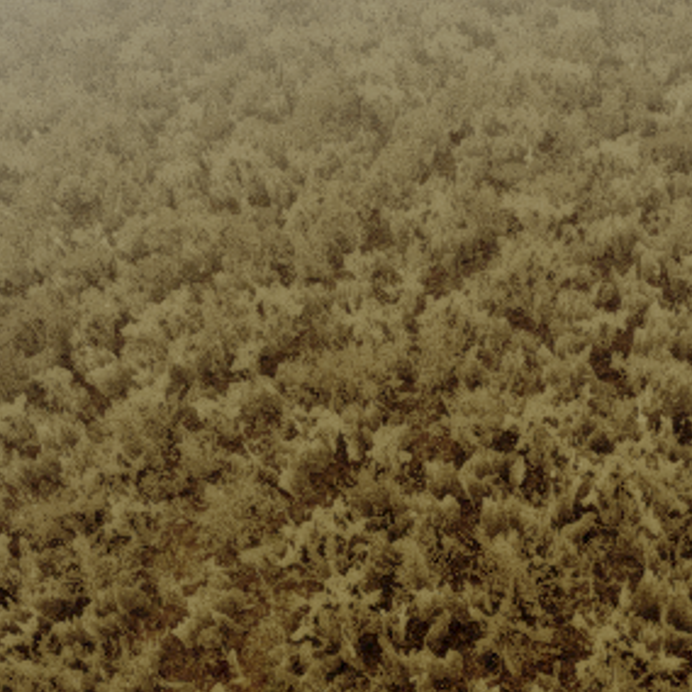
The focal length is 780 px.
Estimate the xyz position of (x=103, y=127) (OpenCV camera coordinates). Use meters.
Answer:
(-3.23, -2.93, 9.95)

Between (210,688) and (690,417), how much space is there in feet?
12.0

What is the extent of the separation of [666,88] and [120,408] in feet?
22.4

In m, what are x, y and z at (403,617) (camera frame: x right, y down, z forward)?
(0.33, 1.59, 4.94)

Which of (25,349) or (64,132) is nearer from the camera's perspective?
(25,349)

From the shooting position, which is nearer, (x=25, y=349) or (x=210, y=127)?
(x=25, y=349)

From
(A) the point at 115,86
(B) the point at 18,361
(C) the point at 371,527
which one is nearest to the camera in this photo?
(C) the point at 371,527

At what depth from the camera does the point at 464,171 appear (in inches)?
336

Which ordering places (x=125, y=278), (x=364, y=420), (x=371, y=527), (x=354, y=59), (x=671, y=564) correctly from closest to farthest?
(x=671, y=564), (x=371, y=527), (x=364, y=420), (x=125, y=278), (x=354, y=59)

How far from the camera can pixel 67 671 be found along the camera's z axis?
5.14 m

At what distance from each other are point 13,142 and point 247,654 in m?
7.83

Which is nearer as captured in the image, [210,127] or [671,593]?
[671,593]

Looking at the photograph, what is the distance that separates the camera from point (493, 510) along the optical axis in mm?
5362

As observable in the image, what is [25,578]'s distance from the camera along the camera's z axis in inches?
219

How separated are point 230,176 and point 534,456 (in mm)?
4913

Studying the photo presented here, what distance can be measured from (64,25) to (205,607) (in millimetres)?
11609

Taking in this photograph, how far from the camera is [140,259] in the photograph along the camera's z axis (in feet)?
25.9

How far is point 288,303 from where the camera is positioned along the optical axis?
6830 mm

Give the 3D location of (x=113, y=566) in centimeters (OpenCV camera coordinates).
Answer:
(-160, 147, 551)

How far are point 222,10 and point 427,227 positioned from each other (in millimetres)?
7428

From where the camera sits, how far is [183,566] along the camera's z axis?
585cm

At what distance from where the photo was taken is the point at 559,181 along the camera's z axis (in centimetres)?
711

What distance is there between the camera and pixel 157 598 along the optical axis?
5.72m
